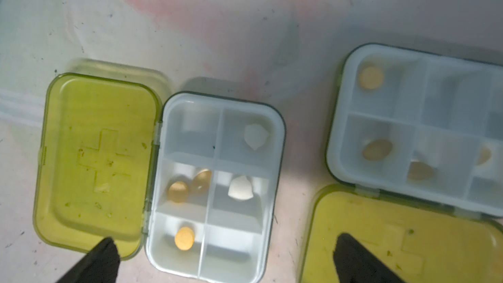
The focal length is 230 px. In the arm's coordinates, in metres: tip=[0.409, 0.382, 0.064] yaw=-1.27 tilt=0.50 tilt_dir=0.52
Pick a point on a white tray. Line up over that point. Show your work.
White tray: pixel (216, 185)
Where the gripper would land: (228, 204)
Error right in the image ≈ -0.007 m
Error up in the image ≈ 0.010 m
Image right, in the arm's axes = (cos(yaw), sin(yaw)) = (cos(-1.27), sin(-1.27)) = (0.296, -0.955)
Image up, in the arm's axes = (-sin(yaw), cos(yaw)) = (0.955, 0.296)
Move = error right · image right + error up · image up = -0.007 · (0.296, -0.955) + 0.010 · (0.955, 0.296) = (0.007, 0.010) m
Target = tip + move = (0.409, 0.382) + (0.007, 0.010) = (0.416, 0.392) m
Distance to move = √(0.007² + 0.010²) = 0.012 m
Already lined up (within 0.02 m)? 0.012 < 0.02, so yes
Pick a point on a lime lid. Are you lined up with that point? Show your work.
Lime lid: pixel (97, 160)
Where the gripper would land: (228, 204)
Error right in the image ≈ -0.085 m
Error up in the image ≈ 0.022 m
Image right, in the arm's axes = (cos(yaw), sin(yaw)) = (cos(-1.27), sin(-1.27)) = (0.296, -0.955)
Image up, in the arm's axes = (-sin(yaw), cos(yaw)) = (0.955, 0.296)
Move = error right · image right + error up · image up = -0.085 · (0.296, -0.955) + 0.022 · (0.955, 0.296) = (-0.004, 0.088) m
Target = tip + move = (0.409, 0.382) + (-0.004, 0.088) = (0.405, 0.470) m
Distance to move = √((-0.004)² + 0.088²) = 0.088 m
Lined up (within 0.02 m)? 0.088 ≥ 0.02, so no
